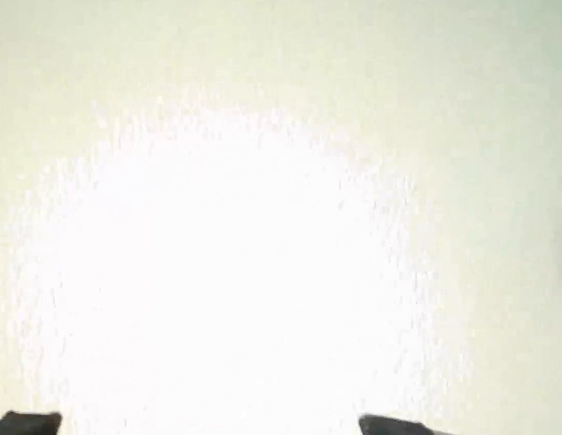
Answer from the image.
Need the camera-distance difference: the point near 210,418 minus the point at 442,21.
roughly -271 millimeters
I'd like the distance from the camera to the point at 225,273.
roughly 356 millimeters
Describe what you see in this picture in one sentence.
A pale, plain surface with a large, overexposed white glare fills the view, with two dark tips showing at the bottom edge.
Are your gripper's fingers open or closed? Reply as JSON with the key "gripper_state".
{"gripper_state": "open"}
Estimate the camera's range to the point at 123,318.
roughly 318 millimeters
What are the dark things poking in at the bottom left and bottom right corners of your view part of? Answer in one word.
Gripper
